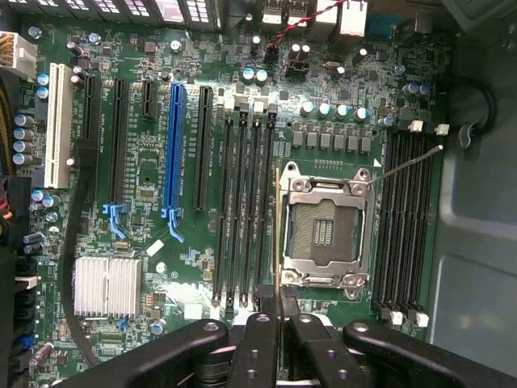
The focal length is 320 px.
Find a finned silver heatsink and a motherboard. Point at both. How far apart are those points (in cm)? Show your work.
Finned silver heatsink: pixel (107, 280), depth ≈ 23.2 cm
Motherboard: pixel (237, 155), depth ≈ 23.8 cm
Gap across the image ≈ 13.3 cm
Depth gap = 23.8 - 23.2 = 0.6 cm
Distance = √(gap across the image² + depth gap²) = √(13.3² + 0.6²) = 13.3 cm
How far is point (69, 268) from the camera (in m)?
0.232
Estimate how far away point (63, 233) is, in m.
0.235
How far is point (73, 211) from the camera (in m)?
0.220
